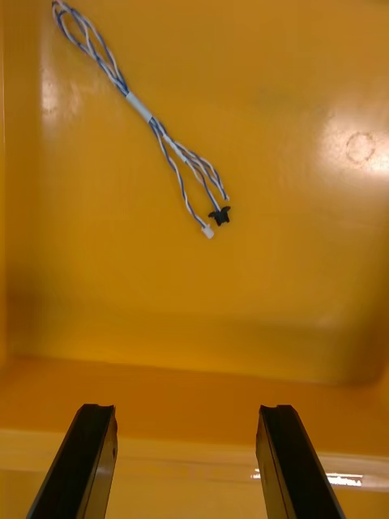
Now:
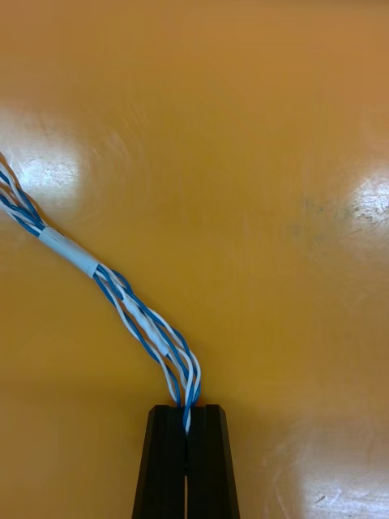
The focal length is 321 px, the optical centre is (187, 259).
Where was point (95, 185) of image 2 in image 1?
[155, 71]
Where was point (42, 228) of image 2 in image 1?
[127, 92]
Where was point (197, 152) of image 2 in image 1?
[208, 58]
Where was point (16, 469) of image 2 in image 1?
[104, 225]
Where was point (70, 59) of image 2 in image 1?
out of view
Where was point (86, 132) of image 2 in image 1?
[152, 41]
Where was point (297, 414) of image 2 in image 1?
[247, 201]
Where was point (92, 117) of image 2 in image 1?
[156, 33]
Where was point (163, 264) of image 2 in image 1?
[187, 117]
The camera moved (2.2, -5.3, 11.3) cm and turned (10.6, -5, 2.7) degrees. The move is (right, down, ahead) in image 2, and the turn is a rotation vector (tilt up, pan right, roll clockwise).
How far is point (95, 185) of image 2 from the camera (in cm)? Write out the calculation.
In image 1: (155, 71)
Lens distortion: small
Without the rotation = (155, 71) rotated by (-10.6, 5, -2.7) degrees = (178, 145)
Shift in x = 178 - 95 = 83 px
Pixels from centre = 178 - 187 = -9 px
Depth = (focal length * move right - pixels from centre * move ahead) / shift = (321 * 2.2 - (-9) * 11.3) / 83 = (706.2 - (-101.7)) / 83 = 807.9 / 83 = 9.7 cm
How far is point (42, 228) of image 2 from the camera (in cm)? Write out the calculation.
In image 1: (127, 92)
Lens distortion: small
Without the rotation = (127, 92) rotated by (-10.6, 5, -2.7) degrees = (153, 165)
Shift in x = 153 - 42 = 111 px
Pixels from centre = 153 - 187 = -34 px
Depth = (focal length * move right - pixels from centre * move ahead) / shift = (321 * 2.2 - (-34) * 11.3) / 111 = (706.2 - (-384.2)) / 111 = 1090.4 / 111 = 9.8 cm
